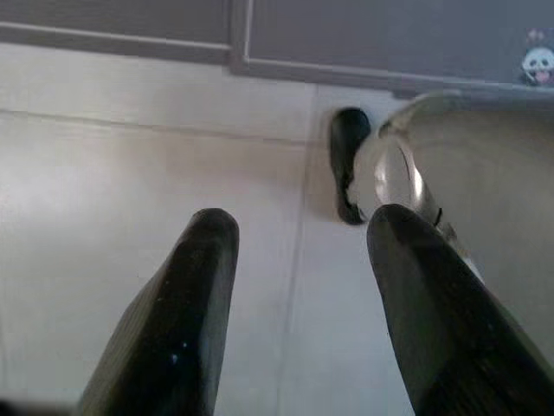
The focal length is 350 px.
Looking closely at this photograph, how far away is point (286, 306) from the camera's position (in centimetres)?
67.3

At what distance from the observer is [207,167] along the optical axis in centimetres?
60.9

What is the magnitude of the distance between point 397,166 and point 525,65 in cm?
46.8

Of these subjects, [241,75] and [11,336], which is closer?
[241,75]

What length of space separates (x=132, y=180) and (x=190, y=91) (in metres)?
0.183

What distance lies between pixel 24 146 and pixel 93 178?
4.88 inches

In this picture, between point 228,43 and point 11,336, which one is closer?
point 228,43

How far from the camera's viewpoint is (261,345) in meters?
0.693

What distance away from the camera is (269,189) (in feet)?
2.028

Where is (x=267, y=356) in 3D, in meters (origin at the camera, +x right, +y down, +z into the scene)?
(-0.025, 0.298, 0.698)

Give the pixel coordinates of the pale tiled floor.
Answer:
(131, 172)

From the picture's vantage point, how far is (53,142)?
589 mm

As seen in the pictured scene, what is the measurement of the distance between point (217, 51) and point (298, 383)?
0.642 meters

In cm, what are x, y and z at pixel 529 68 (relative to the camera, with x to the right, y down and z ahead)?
(39.8, -22.2, 55.9)

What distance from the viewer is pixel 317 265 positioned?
0.651m

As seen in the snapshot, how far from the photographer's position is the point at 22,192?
613 millimetres

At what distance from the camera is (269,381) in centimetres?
71.0
